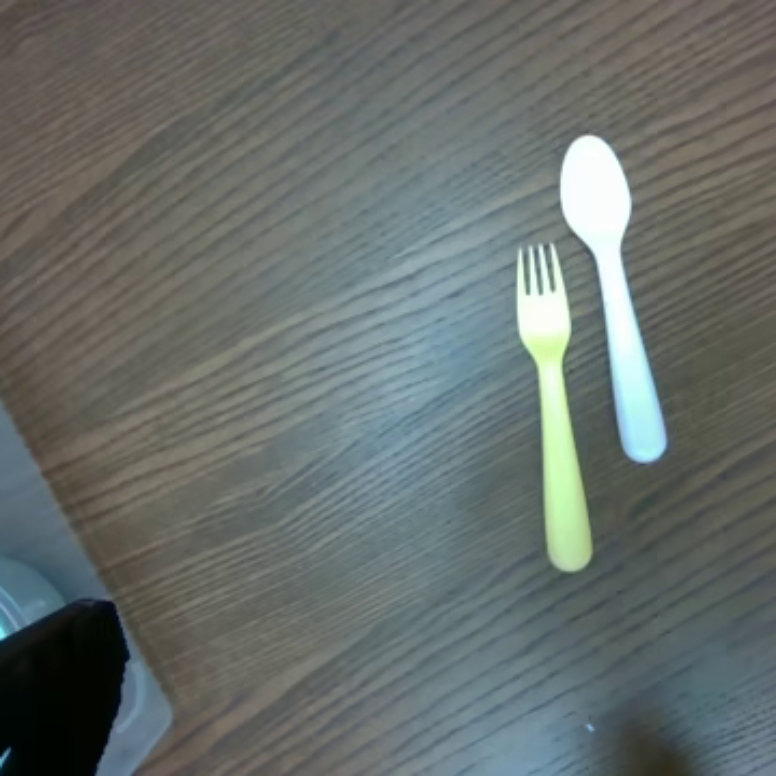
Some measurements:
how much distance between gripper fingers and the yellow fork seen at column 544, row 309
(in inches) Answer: around 10.5 in
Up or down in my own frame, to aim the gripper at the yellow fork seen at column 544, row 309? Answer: down
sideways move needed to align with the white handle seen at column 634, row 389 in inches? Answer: right by 3.6 in
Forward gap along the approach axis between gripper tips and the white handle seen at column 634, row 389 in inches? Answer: around 9.4 in
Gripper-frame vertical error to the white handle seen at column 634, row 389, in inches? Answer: down by 2.9 in
